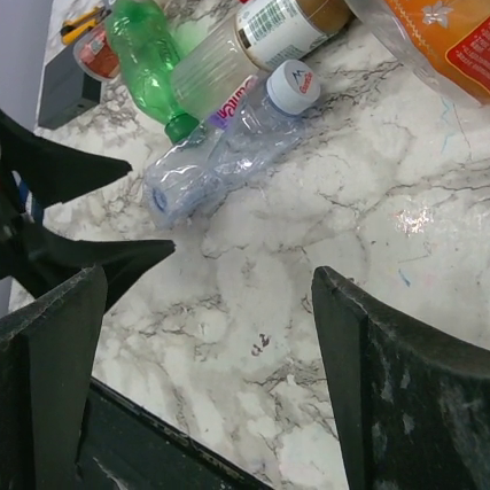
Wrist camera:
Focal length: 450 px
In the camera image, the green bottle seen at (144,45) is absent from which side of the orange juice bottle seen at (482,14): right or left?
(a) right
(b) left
(a) right
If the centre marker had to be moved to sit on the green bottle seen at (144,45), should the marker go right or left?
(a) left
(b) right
(a) left
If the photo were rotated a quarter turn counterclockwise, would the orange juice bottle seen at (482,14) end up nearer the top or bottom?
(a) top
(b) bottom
(a) top
